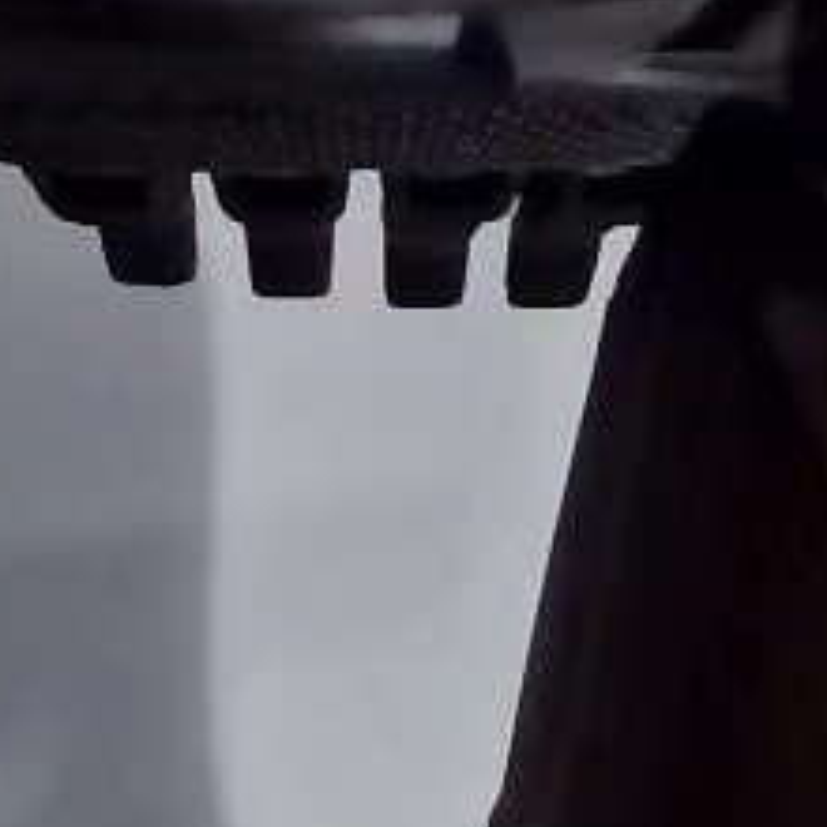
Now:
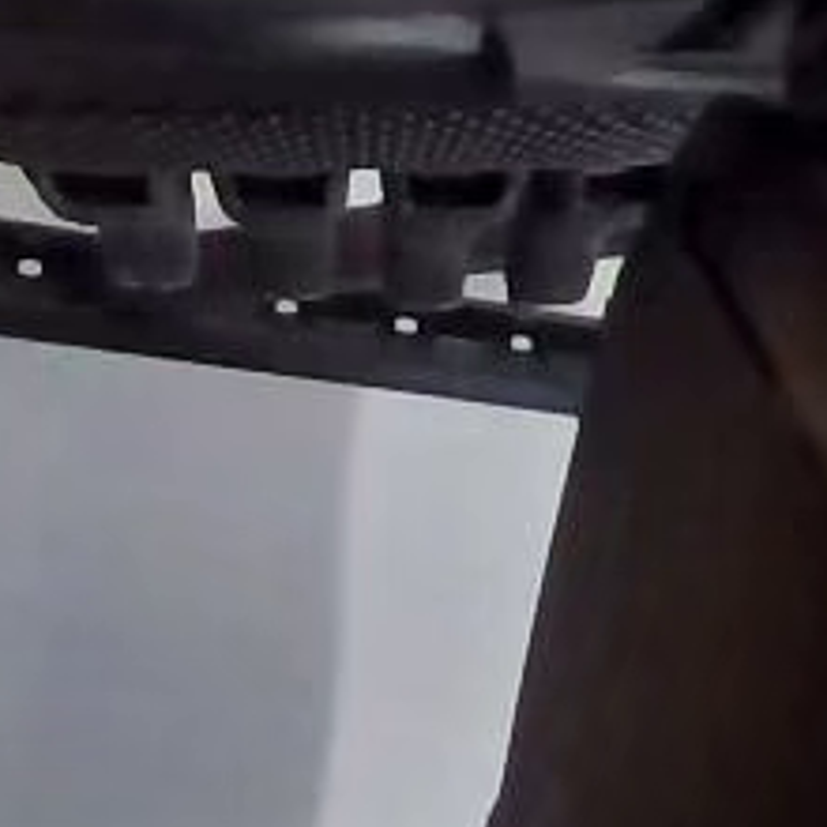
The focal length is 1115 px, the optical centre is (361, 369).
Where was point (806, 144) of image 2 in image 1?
on the gripper
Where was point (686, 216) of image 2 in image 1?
on the gripper
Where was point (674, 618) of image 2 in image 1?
on the gripper
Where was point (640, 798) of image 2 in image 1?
on the gripper
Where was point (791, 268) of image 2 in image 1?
on the gripper
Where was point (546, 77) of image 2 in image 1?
on the gripper
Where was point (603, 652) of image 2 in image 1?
on the gripper
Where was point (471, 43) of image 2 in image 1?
on the gripper
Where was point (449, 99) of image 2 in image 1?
on the gripper
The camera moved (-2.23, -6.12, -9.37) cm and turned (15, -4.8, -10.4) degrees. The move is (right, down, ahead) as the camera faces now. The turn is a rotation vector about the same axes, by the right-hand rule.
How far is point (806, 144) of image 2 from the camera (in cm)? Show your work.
Match in image 1: it moves with the camera, so can't triangulate
Depth by eye ≈ 5.8 cm
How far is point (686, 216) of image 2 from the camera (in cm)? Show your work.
Match in image 1: it moves with the camera, so can't triangulate
Depth by eye ≈ 6.7 cm
